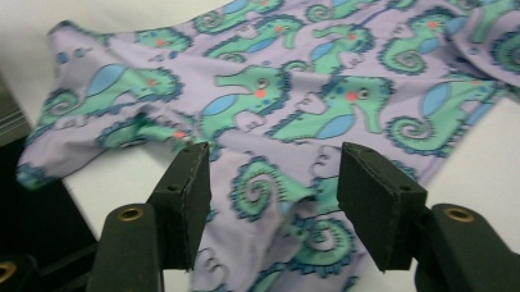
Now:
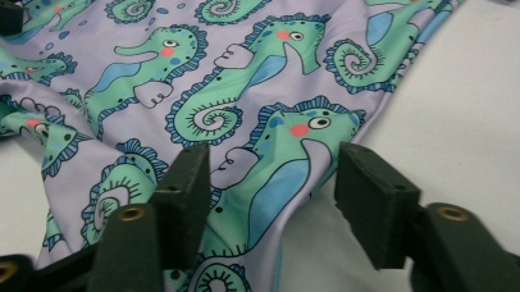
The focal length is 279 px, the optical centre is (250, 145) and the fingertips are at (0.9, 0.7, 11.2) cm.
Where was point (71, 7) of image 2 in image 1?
[172, 43]
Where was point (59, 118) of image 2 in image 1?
[189, 133]
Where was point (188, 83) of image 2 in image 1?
[277, 119]
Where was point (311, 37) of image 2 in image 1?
[377, 100]
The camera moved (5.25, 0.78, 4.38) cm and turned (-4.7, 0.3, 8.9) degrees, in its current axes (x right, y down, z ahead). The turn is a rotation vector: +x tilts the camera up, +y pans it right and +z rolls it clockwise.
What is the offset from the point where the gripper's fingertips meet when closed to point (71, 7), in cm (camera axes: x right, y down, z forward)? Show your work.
Match in image 1: (172, 43)
Lens distortion: small
With the camera's turn undone = (172, 43) rotated by (4.7, -0.3, -8.9) degrees = (151, 30)
Parallax in x = 151 - 71 = 80 px
Pixels from centre = 151 - 250 = -99 px
Depth = (focal length × move right - pixels from centre × move ahead) / parallax = (279 × 5.25 - (-99) × 4.38) / 80 = (1464.75 - (-433.62)) / 80 = 1898.37 / 80 = 23.7 cm
Right of the camera ≈ -15.4 cm
Down from the camera ≈ -12.0 cm
Offset = (right, down, depth) - fingertips = (-15.4, -12.0, 23.7) - (0.9, 0.7, 11.2) = (-16.3, -12.7, 12.5) cm
If I closed now, would that point be between the fingertips? no
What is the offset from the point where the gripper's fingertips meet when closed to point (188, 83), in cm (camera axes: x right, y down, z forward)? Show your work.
Match in image 1: (277, 119)
Lens distortion: small
With the camera's turn undone = (277, 119) rotated by (4.7, -0.3, -8.9) degrees = (270, 92)
Parallax in x = 270 - 188 = 82 px
Pixels from centre = 270 - 250 = 20 px
Depth = (focal length × move right - pixels from centre × move ahead) / parallax = (279 × 5.25 - 20 × 4.38) / 82 = (1464.75 - 87.6) / 82 = 1377.15 / 82 = 16.8 cm
Right of the camera = (x - centre x) × depth / focal length = (188 - 250) × 16.8 / 279 = -3.7 cm
Down from the camera = (y - centre y) × depth / focal length = (83 - 145) × 16.8 / 279 = -3.7 cm
Offset = (right, down, depth) - fingertips = (-3.7, -3.7, 16.8) - (0.9, 0.7, 11.2) = (-4.6, -4.4, 5.6) cm
If I closed now, would that point be between the fingertips? no
